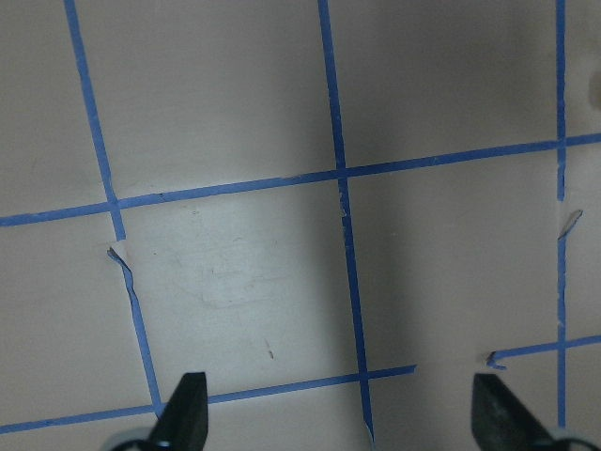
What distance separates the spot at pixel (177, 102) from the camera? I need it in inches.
17 in
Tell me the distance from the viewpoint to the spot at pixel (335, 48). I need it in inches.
17 in
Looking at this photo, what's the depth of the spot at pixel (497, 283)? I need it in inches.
20 in
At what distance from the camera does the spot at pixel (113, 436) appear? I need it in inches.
20 in
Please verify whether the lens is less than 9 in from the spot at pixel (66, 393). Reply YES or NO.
NO
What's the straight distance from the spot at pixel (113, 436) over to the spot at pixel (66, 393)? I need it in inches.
3 in
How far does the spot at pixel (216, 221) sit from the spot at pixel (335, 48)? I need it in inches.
9 in
